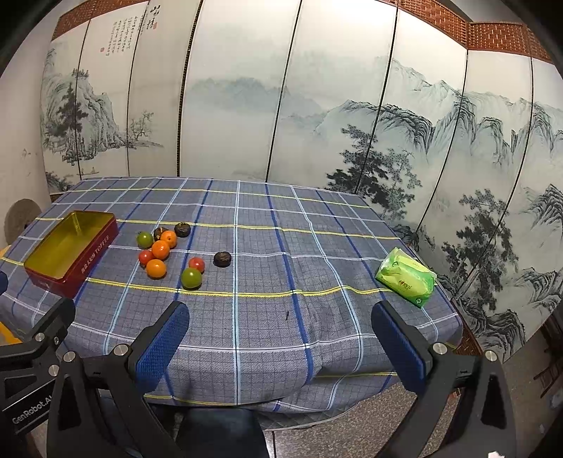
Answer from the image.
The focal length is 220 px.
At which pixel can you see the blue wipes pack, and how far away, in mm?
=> Not found.
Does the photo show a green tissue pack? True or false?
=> True.
